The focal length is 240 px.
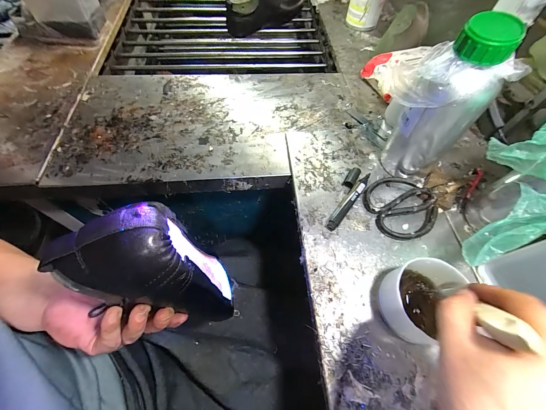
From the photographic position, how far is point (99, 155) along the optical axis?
0.438 meters

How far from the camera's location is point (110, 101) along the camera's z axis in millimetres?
517

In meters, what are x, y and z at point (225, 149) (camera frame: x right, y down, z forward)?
(-0.088, -0.103, 0.449)

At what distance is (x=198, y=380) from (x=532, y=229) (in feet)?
1.502

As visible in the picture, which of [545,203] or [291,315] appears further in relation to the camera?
[291,315]

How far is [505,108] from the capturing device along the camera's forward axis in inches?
35.65

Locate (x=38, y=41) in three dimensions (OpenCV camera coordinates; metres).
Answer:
(-0.589, -0.411, 0.607)

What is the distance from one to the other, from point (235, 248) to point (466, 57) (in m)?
0.534

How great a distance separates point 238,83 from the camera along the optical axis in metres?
0.557

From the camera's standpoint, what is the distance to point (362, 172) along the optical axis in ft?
1.371

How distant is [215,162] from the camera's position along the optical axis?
1.426ft

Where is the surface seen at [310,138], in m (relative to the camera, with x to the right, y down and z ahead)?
(0.072, -0.126, 0.461)

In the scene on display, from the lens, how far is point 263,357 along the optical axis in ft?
1.431

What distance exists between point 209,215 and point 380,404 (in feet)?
1.656

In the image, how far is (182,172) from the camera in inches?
16.61

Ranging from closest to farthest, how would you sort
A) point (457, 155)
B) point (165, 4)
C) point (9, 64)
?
point (457, 155), point (9, 64), point (165, 4)

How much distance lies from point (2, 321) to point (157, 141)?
1.058ft

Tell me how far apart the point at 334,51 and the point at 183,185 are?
0.531 m

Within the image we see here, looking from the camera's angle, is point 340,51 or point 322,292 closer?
point 322,292

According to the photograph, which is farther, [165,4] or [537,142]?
[165,4]

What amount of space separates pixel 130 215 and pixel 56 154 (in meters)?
0.397

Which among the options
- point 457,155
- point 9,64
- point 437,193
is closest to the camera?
point 437,193

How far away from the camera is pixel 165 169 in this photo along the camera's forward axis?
1.384ft
